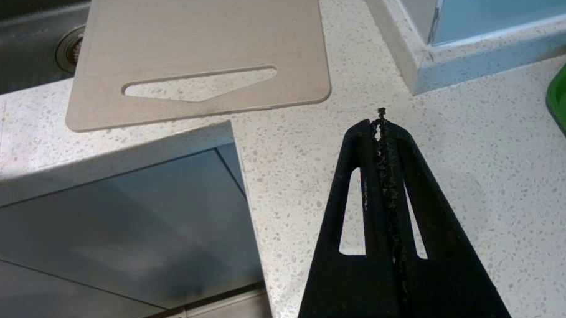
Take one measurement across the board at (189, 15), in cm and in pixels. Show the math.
Real span ≈ 23.7 cm
Opposite edges: (86, 28), (318, 0)
Apparent span = √((318 − 86)² + (28 − 0)²) = 234 px
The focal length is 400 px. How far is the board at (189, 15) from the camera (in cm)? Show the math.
Depth = focal length × real span / apparent span = 400 × 23.7 / 234 = 40.5 cm
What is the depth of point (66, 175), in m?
0.358
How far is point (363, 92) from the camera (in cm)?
35.7
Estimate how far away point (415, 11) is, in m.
0.342
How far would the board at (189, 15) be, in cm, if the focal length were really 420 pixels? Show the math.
Depth = focal length × real span / apparent span = 420 × 23.7 / 234 = 42.5 cm
